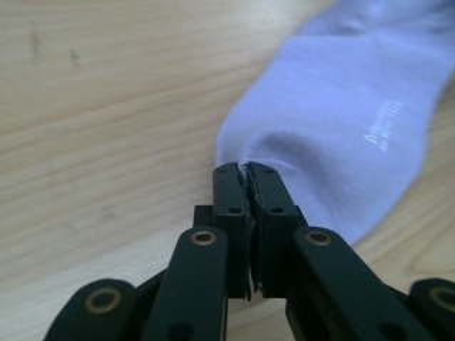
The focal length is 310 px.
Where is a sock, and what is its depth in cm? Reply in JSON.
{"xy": [330, 119], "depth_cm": 14.5}
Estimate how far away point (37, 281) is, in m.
0.123
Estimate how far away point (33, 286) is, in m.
0.122
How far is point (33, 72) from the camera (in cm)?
17.1
